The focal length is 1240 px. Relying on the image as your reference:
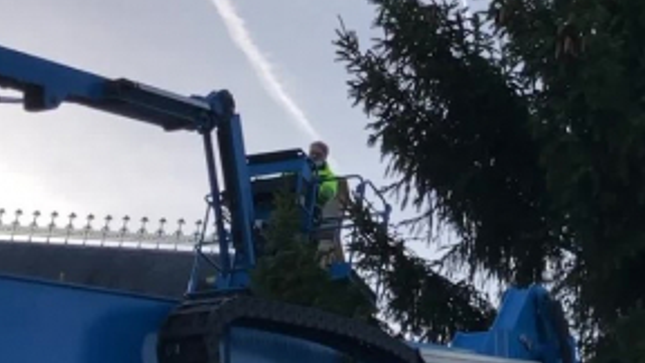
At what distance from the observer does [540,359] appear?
24.7 feet

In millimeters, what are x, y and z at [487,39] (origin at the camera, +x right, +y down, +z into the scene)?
(1609, -1396, 12074)

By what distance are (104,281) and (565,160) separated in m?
18.0

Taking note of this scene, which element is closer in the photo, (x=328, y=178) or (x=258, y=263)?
(x=258, y=263)

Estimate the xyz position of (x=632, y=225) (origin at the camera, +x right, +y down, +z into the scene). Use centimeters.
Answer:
(278, 39, 1089)

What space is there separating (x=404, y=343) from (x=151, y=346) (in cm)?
153

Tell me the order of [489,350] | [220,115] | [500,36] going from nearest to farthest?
1. [489,350]
2. [220,115]
3. [500,36]

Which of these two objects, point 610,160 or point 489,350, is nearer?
point 489,350

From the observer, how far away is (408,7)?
39.5ft

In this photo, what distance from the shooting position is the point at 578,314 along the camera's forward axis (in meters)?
11.6

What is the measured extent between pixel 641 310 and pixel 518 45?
281 centimetres

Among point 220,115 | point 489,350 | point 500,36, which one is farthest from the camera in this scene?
point 500,36

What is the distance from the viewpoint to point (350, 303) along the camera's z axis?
34.7 feet

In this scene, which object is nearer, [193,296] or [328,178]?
[193,296]

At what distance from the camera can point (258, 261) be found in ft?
34.1

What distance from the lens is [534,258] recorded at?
39.2ft

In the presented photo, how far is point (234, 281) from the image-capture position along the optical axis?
1033 centimetres

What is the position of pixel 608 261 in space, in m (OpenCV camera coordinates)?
(2.51, 0.70, 10.73)

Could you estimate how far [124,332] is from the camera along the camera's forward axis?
5.47 metres

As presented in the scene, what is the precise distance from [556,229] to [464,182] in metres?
0.99

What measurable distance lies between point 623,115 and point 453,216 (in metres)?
2.30

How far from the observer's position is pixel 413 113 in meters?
12.0

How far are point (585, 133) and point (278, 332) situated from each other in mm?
5483
